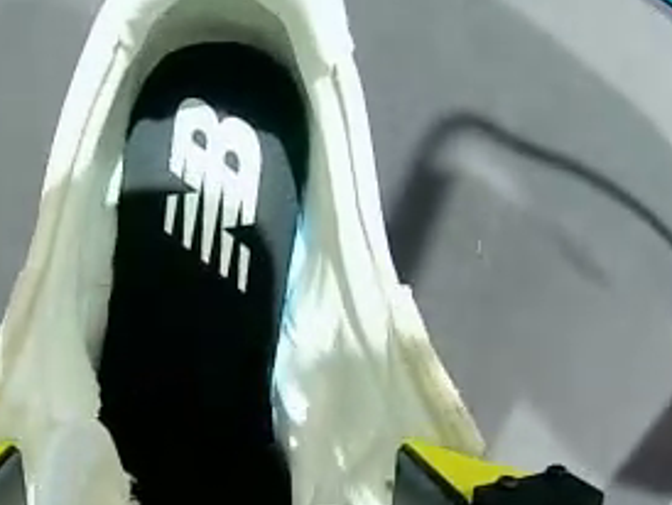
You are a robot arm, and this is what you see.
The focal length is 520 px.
distance camera the shoe near (x=371, y=351)
A: 6.6 centimeters
B: 12.7 centimeters
-> B
I need the depth offset of point (x=467, y=57) relative to the black insole near (x=204, y=292), please.
A: 7.8 centimeters
B: 4.6 centimeters
-> A
How far is point (x=619, y=413) from me, looking through this camera?
A: 28.8 centimeters
B: 47.8 centimeters
-> A
Who's closer to the camera, point (x=207, y=351) or point (x=592, y=57)?
A: point (x=592, y=57)
B: point (x=207, y=351)
-> B
